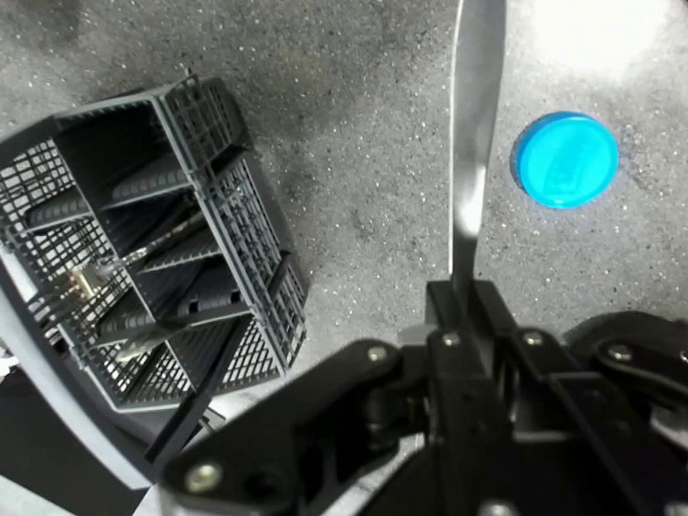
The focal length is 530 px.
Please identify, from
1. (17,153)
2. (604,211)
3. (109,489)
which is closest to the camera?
(17,153)

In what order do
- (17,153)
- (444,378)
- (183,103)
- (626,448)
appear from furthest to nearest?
(183,103)
(17,153)
(444,378)
(626,448)

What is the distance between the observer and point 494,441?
0.09m

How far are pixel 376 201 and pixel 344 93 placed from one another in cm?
9.3

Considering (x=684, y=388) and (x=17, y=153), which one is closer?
(x=684, y=388)

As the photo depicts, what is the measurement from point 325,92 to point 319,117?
0.02 meters

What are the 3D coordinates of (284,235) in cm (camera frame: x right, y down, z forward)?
(-5.3, -2.0, 47.4)

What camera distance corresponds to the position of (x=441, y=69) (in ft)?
1.29

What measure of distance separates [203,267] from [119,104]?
171 mm

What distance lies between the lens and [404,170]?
0.43m

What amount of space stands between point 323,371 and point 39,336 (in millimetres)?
229

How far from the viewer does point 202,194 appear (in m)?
0.33

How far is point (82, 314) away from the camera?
41.5 cm

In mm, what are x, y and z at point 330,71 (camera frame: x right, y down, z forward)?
(-10, -144, 405)

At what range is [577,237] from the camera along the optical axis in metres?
0.44

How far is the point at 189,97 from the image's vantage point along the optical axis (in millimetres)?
354

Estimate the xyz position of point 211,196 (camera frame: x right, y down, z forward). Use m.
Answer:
(-0.086, -0.040, 0.345)

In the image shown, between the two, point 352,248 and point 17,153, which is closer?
point 17,153

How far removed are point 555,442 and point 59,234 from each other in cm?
39.9

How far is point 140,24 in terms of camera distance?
0.41 metres

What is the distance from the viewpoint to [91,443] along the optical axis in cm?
31.2

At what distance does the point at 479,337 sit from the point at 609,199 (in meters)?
0.33
